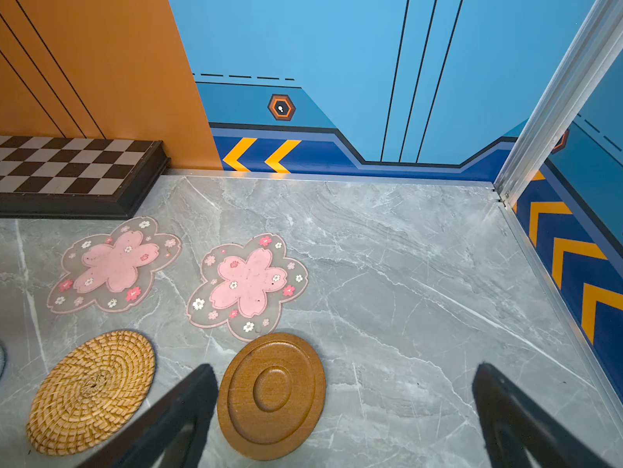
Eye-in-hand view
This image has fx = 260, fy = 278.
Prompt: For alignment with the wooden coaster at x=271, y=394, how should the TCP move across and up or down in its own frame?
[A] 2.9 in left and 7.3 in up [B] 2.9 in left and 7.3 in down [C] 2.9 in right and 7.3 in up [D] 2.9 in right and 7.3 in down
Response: B

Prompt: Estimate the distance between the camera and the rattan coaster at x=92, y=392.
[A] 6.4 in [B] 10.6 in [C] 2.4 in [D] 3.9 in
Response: B

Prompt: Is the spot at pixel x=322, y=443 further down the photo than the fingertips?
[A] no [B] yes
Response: B

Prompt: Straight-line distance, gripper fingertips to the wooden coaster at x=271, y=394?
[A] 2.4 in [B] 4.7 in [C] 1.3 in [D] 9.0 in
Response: D

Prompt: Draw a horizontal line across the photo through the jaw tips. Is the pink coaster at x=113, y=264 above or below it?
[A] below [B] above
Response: B

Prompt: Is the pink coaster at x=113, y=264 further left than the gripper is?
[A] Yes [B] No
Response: A

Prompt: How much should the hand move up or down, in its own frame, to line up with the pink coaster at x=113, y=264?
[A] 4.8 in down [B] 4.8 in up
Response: A

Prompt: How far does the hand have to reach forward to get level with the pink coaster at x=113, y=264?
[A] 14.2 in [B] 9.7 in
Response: B

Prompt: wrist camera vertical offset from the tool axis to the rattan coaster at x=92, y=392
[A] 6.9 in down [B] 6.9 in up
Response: A

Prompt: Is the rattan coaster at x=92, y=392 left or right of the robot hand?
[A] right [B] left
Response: B

